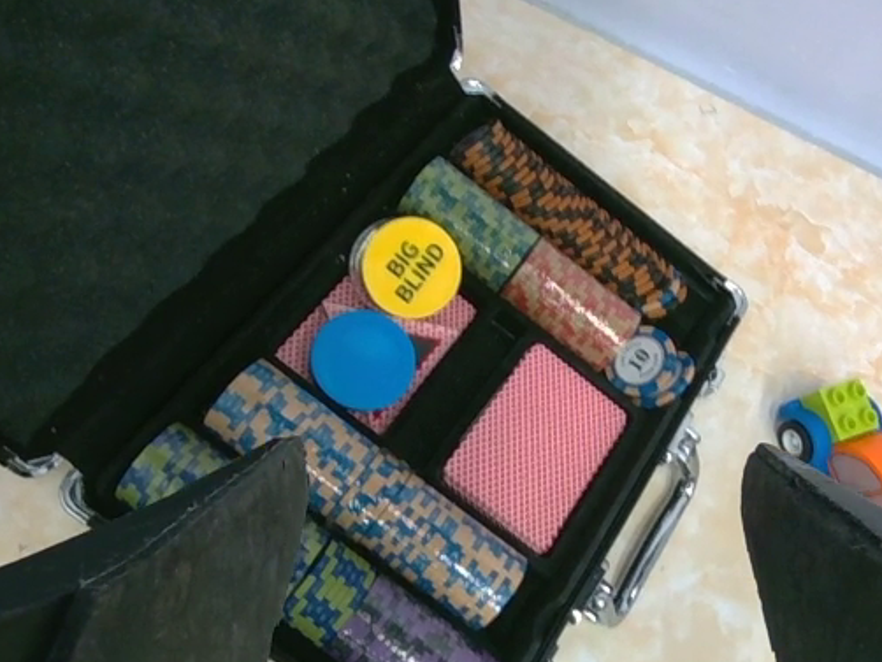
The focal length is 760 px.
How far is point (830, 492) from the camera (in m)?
0.12
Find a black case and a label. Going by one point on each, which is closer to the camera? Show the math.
Black case: at (97, 137), depth ≈ 26.1 cm
Label: at (408, 264), depth ≈ 37.9 cm
Comparison: 26.1 < 37.9
Closer: black case
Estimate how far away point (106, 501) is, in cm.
30.0
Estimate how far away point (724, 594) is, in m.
0.42
